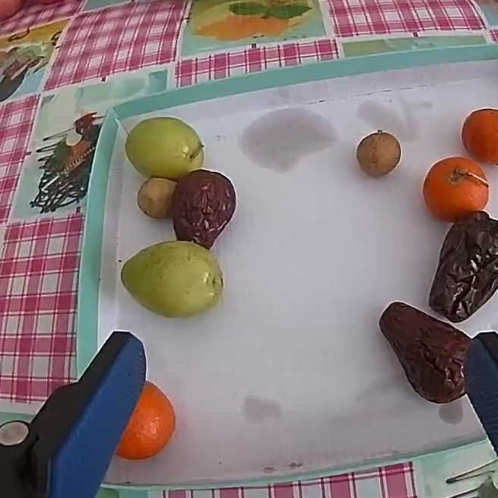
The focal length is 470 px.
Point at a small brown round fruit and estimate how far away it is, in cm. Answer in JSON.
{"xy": [377, 148], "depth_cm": 25.5}
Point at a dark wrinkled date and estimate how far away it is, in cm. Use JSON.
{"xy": [478, 244], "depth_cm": 21.1}
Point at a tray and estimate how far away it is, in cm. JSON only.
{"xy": [284, 382], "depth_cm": 21.7}
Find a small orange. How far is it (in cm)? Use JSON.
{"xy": [153, 423], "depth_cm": 18.5}
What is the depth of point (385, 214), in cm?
26.0
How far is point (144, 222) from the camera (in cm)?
27.1
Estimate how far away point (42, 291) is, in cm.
25.5
